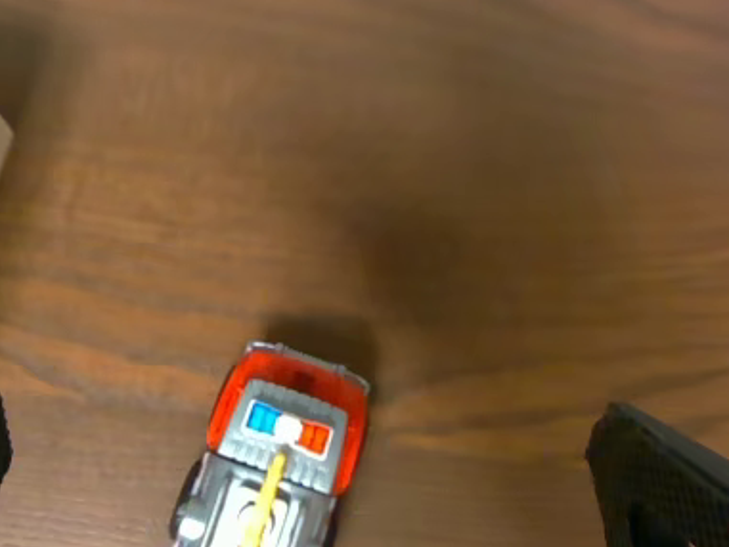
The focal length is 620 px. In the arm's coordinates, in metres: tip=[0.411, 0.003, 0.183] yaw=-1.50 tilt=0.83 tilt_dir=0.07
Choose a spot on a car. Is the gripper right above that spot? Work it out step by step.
Car: at (291, 400)
Going straight down, the gripper lands at: (290, 464)
Offset right in the image ~ 0.000 m
Offset up in the image ~ 0.021 m
Image right, in the arm's axes = (cos(yaw), sin(yaw)) = (cos(-1.50), sin(-1.50)) = (0.071, -0.997)
Image up, in the arm's axes = (-sin(yaw), cos(yaw)) = (0.997, 0.071)
Move = offset right * image right + offset up * image up = 0.000 * (0.071, -0.997) + 0.021 * (0.997, 0.071) = (0.021, 0.001) m
Goal = tip + move = (0.411, 0.003) + (0.021, 0.001) = (0.432, 0.004) m
Length of the move = sqrt(0.021**2 + 0.001**2) = 0.021 m
Lined up (within 0.02 m)? 0.021 >= 0.02, so no
